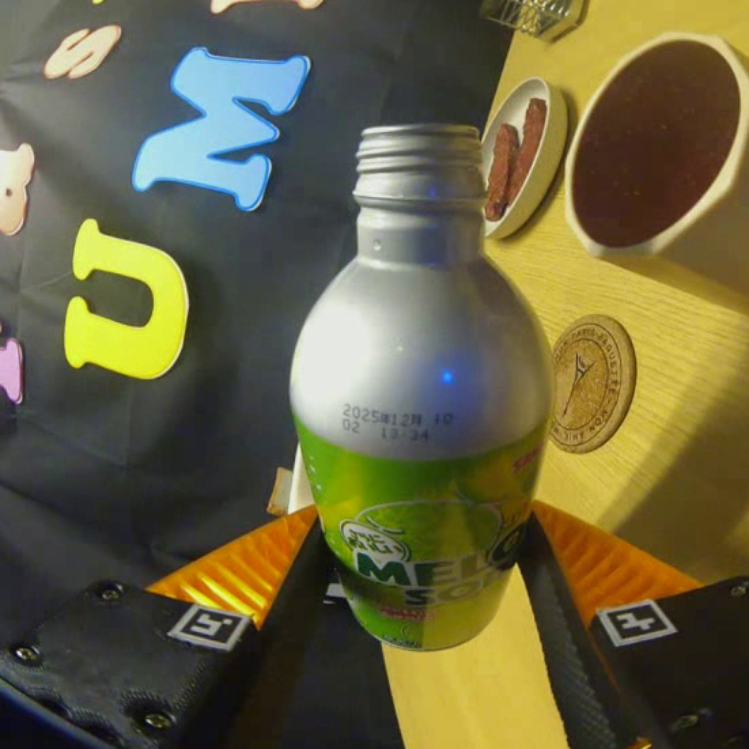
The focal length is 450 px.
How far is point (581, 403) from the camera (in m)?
0.276
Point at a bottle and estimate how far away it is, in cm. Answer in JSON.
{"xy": [420, 370], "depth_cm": 8.5}
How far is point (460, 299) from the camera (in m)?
0.089
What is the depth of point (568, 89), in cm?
39.5
